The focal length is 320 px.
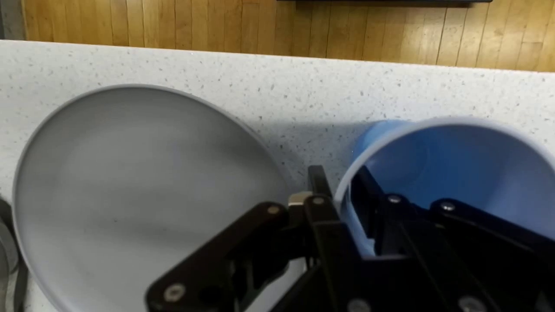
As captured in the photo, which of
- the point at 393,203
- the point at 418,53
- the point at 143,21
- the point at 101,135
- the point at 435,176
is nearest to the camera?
the point at 393,203

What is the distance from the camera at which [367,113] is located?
0.24 m

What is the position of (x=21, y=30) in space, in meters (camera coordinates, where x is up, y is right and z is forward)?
(0.472, -0.966, 1.192)

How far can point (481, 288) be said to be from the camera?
0.07 m

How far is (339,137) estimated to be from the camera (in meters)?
0.25

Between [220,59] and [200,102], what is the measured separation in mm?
38

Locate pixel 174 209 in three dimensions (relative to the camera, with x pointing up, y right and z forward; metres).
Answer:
(-0.046, -0.092, 0.277)

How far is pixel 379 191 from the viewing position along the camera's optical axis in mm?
137

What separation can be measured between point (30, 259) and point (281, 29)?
0.97 meters

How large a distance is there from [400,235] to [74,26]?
143.3 centimetres

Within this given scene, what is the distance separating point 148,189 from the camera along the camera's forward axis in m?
0.28

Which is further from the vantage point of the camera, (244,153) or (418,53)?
(418,53)

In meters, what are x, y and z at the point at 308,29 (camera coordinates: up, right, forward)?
(0.424, 0.095, 1.065)

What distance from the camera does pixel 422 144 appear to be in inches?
9.33

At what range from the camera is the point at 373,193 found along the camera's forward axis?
136 mm

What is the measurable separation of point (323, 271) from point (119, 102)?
226 millimetres

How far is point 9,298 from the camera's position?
12.12 inches

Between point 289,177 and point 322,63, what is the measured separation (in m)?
0.09

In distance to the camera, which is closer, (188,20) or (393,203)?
(393,203)

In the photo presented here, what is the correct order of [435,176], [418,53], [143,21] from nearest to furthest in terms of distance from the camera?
1. [435,176]
2. [418,53]
3. [143,21]

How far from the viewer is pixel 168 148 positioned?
0.26 metres

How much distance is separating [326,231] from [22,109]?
0.978 feet

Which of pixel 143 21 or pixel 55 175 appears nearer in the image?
pixel 55 175
